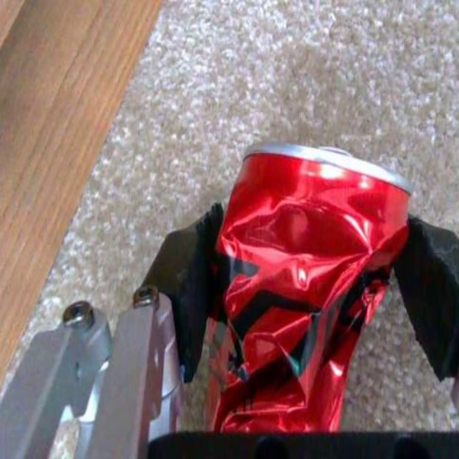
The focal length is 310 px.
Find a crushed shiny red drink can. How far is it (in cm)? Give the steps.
Position in the image: (313, 234)
Edge pixels: (216, 271), (370, 318)
Span in pixels = √((370 − 216)² + (318 − 271)²) = 161 px
Actual span ≈ 5.3 cm
Depth = focal length × actual span / span in pixels = 310 × 5.3 / 161 = 10.2 cm
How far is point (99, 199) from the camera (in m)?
0.156
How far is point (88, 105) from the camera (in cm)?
14.9
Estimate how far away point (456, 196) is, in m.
0.128
